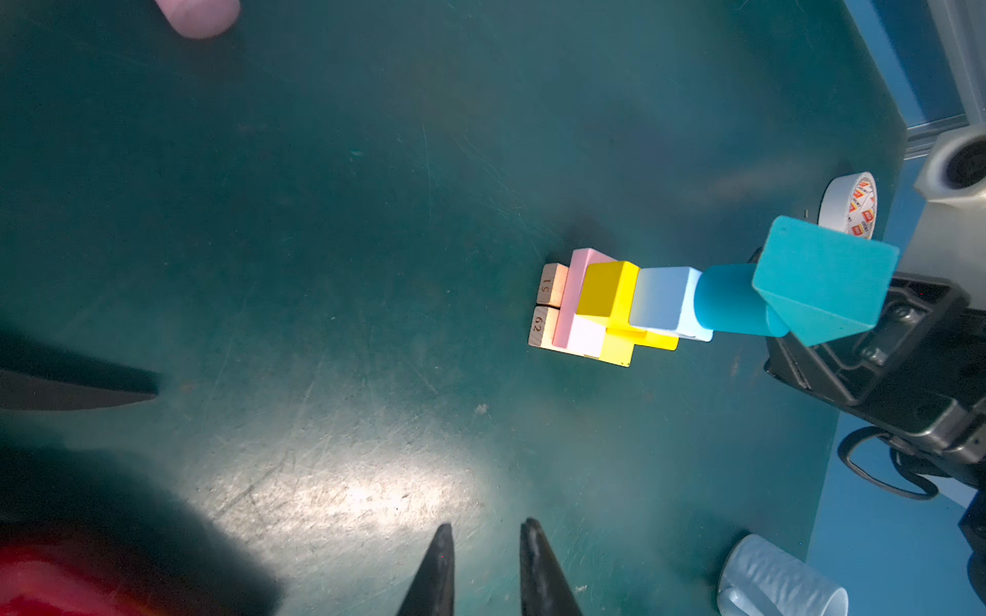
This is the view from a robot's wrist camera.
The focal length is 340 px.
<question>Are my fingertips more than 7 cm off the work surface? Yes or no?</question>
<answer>yes</answer>
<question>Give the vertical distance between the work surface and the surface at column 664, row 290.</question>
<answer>Measured up from the work surface, the surface at column 664, row 290 is at 7.7 cm.</answer>
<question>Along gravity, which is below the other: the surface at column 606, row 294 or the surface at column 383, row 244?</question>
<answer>Of the surface at column 606, row 294 and the surface at column 383, row 244, the surface at column 383, row 244 is lower.</answer>
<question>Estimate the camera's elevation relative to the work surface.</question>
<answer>The lens's height over the work surface is 18.9 cm.</answer>
